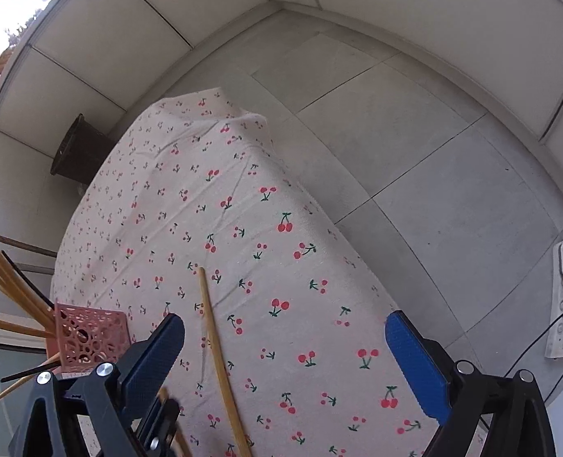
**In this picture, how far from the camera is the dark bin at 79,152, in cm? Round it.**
67 cm

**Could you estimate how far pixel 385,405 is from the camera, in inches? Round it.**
5 in

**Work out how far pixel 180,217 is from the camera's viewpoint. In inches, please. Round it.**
10 in

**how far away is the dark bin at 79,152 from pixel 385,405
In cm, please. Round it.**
105 cm

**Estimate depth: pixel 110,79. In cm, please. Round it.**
73 cm

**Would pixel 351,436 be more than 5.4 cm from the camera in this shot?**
Yes

